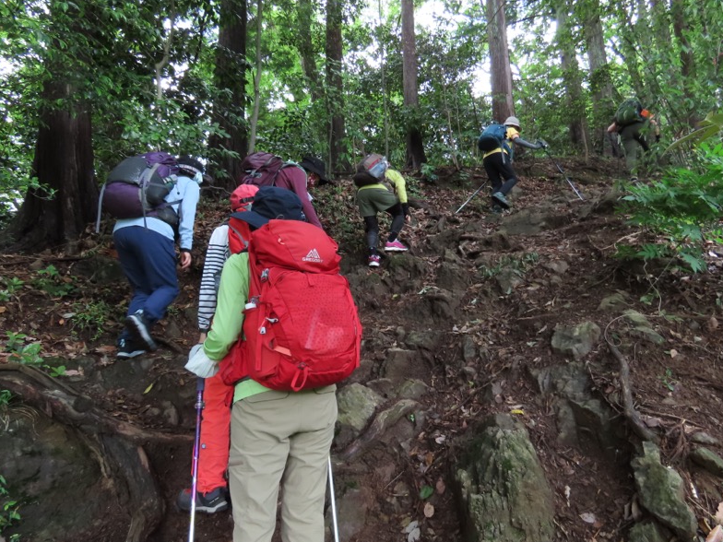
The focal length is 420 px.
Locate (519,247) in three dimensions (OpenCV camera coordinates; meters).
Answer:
(2.34, -0.35, 6.18)

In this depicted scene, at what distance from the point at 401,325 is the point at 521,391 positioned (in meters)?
1.83

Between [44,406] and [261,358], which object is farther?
[44,406]

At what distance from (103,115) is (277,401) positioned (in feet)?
17.2

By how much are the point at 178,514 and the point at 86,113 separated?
5.90m

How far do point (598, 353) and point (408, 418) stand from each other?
5.51 feet

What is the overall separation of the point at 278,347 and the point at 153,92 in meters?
5.47

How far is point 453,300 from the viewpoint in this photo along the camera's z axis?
16.9 feet

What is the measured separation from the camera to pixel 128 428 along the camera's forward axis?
3.26 m

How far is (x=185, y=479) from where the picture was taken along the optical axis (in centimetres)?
331

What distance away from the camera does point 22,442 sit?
2.94 metres

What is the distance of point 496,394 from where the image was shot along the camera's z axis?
11.6 ft

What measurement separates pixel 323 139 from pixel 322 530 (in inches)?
392

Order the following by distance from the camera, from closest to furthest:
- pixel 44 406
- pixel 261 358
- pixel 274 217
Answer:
pixel 261 358 → pixel 274 217 → pixel 44 406

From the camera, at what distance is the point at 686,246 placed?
3.79 m

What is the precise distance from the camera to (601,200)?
6468 millimetres

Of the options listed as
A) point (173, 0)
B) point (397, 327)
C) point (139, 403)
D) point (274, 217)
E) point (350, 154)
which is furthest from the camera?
point (350, 154)

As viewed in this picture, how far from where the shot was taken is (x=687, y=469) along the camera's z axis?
8.23 feet

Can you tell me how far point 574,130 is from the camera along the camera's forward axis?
40.7 ft

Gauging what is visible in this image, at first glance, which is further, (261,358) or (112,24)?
(112,24)

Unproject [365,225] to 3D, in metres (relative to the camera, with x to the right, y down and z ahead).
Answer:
(0.07, -0.74, 6.79)

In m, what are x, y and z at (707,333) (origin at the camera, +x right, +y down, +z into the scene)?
(2.81, 0.51, 3.37)

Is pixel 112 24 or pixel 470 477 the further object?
pixel 112 24
